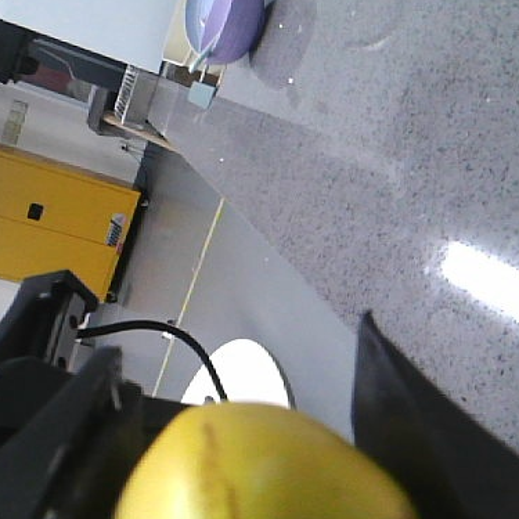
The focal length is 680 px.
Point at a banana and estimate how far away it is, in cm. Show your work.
Pixel: (240, 479)
Edge pixels: (129, 479), (392, 479)
Apparent span = 392 - 129 = 263 px
Real span ≈ 3.2 cm
Depth = focal length · real span / apparent span = 680 · 3.2 / 263 = 8.3 cm
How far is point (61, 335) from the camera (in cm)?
24.5
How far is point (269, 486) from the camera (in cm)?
7.5
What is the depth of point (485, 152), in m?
0.376
